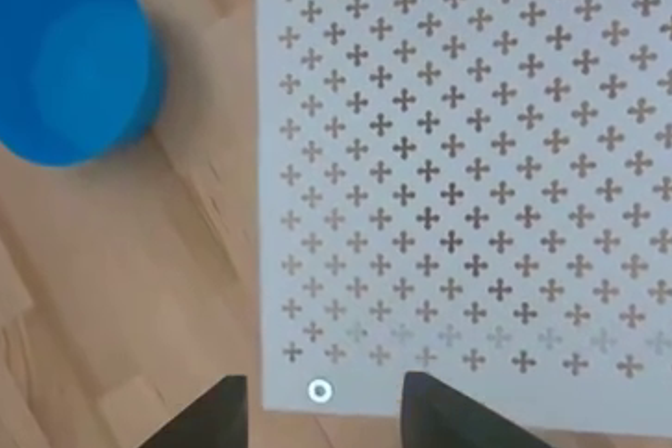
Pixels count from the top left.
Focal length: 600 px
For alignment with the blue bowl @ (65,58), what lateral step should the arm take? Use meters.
Left 0.143 meters
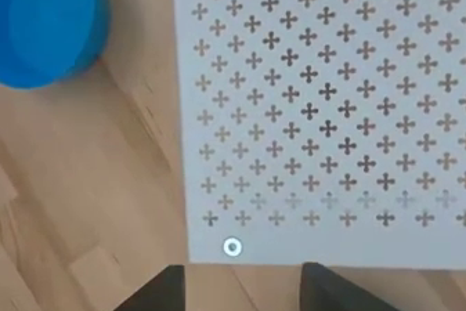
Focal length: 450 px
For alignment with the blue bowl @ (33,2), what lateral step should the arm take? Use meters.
Left 0.152 meters
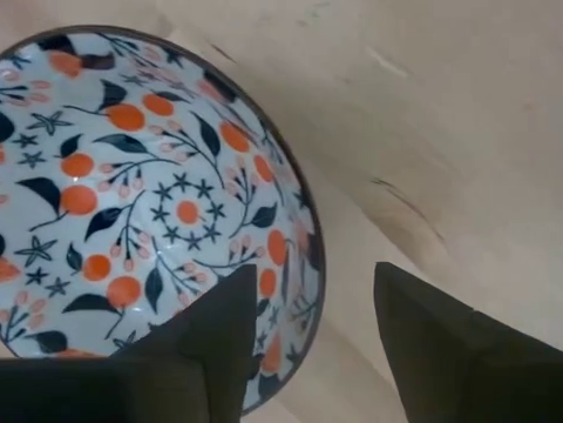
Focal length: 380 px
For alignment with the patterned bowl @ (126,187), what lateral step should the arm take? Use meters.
Left 0.072 meters
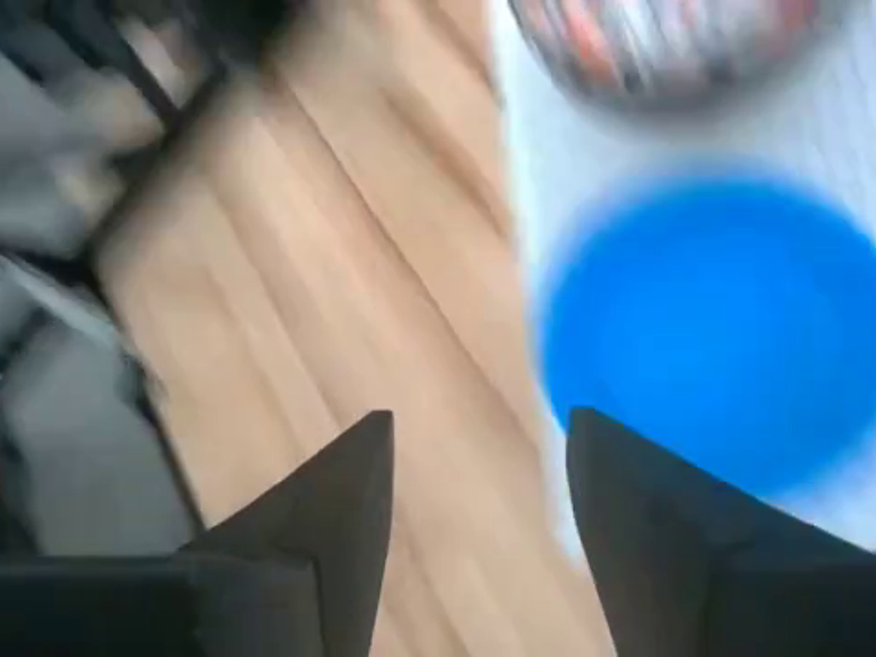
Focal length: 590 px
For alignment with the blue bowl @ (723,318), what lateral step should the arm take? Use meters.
Right 0.099 meters
